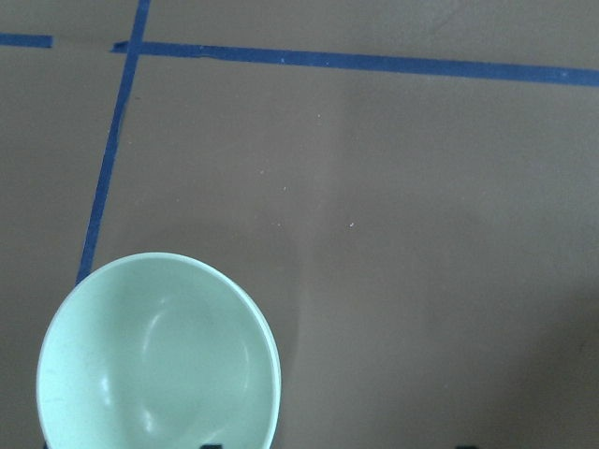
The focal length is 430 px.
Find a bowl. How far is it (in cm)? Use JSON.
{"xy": [159, 357], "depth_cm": 27.5}
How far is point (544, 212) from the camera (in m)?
0.242
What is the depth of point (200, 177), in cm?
28.7
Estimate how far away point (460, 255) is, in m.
0.248
